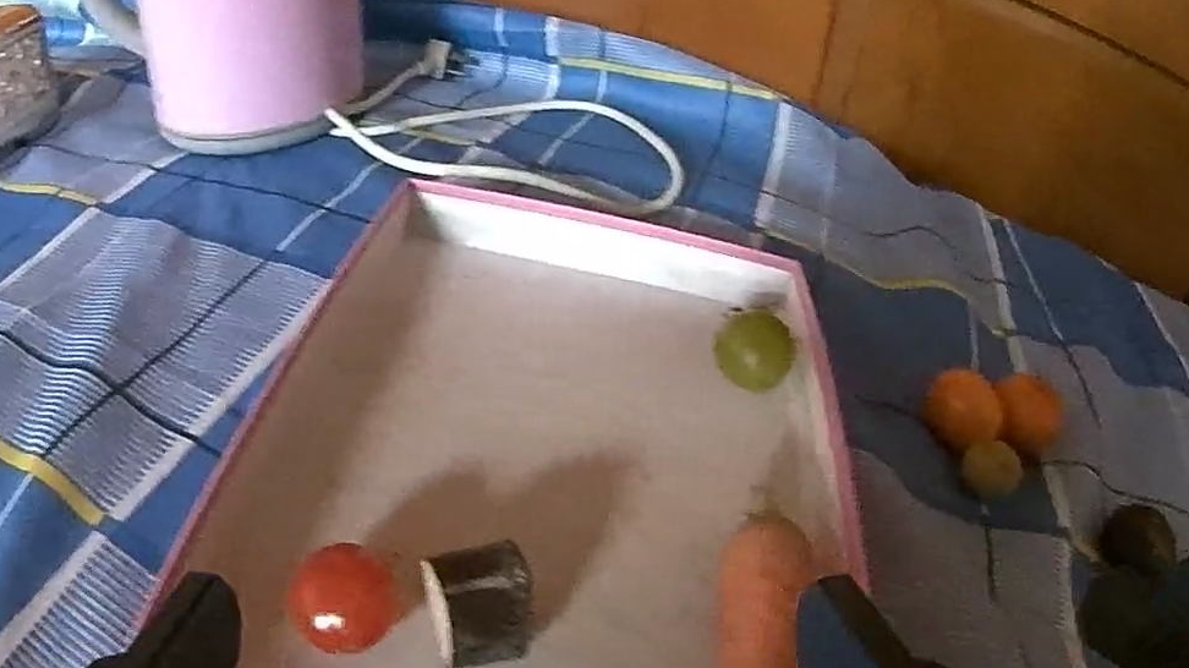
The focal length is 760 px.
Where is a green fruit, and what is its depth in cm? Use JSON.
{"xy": [754, 349], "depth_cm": 28.6}
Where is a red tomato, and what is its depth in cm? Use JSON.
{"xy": [343, 596], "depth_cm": 18.7}
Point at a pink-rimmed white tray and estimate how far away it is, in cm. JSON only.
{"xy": [548, 395], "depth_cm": 28.7}
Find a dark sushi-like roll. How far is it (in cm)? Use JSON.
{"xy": [480, 604], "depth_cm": 18.4}
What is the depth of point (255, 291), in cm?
32.2
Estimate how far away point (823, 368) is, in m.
0.28
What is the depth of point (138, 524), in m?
0.22
